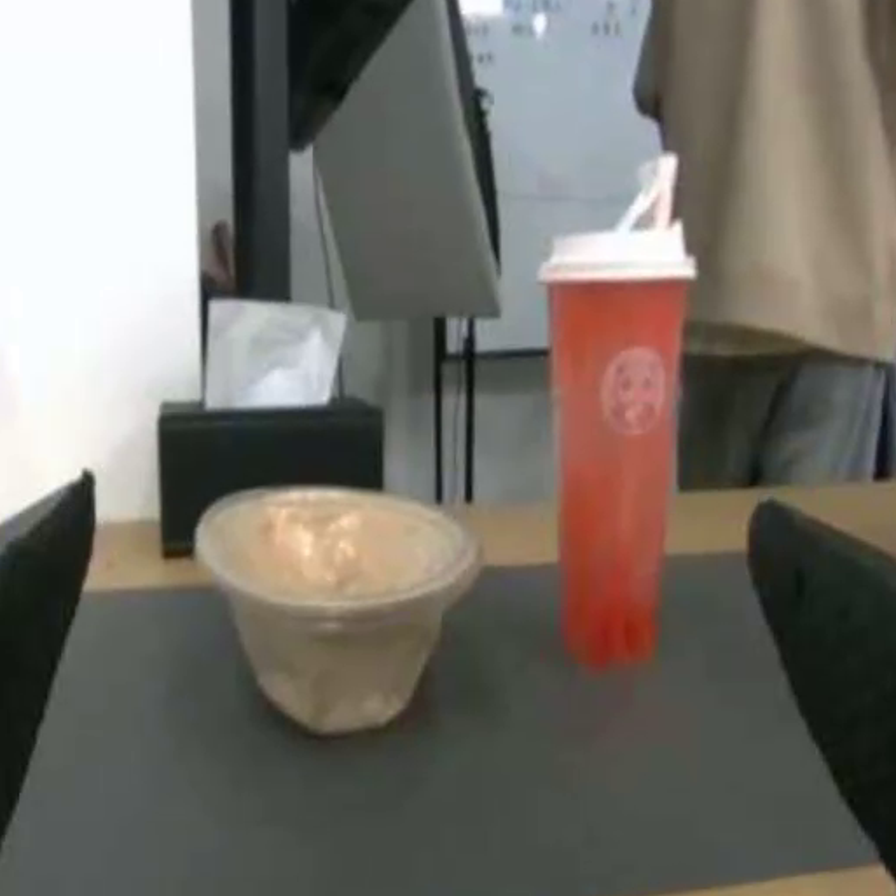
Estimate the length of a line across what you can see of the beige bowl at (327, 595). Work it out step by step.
Actual size ≈ 14.1 cm
Opposite edges: (199, 528), (432, 651)
Size in the image = sqrt((432 - 199)^2 + (651 - 528)^2) = 263 px
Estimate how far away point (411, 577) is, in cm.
49.3
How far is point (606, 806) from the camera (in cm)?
36.9
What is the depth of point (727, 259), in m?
1.216
